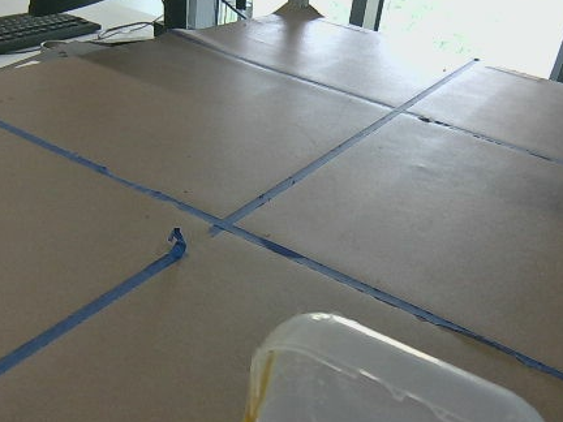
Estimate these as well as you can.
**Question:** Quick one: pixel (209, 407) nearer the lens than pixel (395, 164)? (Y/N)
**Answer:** Y

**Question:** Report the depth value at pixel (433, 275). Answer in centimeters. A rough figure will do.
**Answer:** 50 centimeters

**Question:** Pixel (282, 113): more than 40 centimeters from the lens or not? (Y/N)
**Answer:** Y

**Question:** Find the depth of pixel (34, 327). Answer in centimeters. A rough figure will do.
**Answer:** 39 centimeters

